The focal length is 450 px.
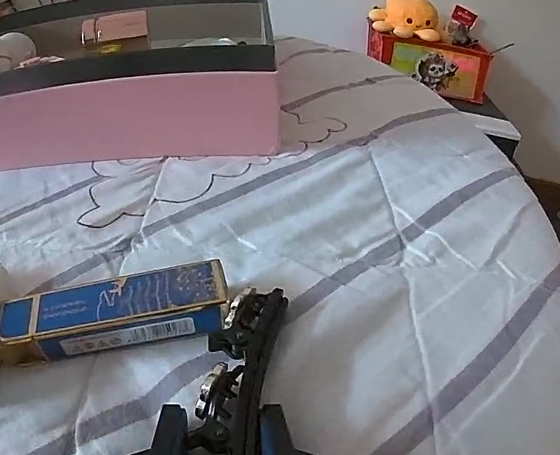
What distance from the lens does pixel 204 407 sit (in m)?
0.110

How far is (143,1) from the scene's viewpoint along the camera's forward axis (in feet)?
1.236

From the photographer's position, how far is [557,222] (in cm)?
143.6

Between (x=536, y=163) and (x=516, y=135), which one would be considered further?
(x=536, y=163)

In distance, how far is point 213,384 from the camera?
0.372 ft

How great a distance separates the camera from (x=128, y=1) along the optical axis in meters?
0.374

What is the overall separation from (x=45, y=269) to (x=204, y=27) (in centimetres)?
31.7

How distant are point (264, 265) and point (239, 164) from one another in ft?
0.246

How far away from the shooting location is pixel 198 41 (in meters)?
0.395

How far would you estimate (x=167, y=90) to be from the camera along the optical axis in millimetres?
207

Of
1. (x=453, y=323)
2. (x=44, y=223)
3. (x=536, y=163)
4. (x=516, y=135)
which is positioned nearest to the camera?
(x=453, y=323)

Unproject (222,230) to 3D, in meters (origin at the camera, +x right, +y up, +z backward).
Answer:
(-0.023, -0.001, -0.180)

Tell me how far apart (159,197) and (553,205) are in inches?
68.27

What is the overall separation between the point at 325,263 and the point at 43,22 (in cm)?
39.1

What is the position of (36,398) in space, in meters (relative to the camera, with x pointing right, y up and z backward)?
(-0.074, -0.051, -0.116)

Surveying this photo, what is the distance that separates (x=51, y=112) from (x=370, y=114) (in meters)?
0.185

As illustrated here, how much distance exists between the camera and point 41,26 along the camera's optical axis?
1.227 feet

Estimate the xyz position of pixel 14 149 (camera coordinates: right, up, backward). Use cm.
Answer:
(-14.4, 4.9, -21.7)

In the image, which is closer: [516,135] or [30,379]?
[30,379]

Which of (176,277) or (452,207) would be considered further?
(452,207)

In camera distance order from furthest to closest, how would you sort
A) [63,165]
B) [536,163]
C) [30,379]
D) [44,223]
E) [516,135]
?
1. [536,163]
2. [516,135]
3. [63,165]
4. [44,223]
5. [30,379]

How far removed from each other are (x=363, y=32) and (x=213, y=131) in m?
1.213

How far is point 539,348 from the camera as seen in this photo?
141 mm
